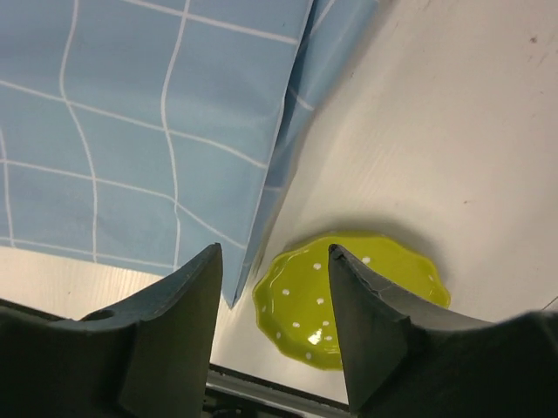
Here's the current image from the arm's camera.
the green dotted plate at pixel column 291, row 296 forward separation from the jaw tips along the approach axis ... 0.07 m
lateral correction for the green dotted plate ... right
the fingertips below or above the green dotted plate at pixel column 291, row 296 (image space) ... above
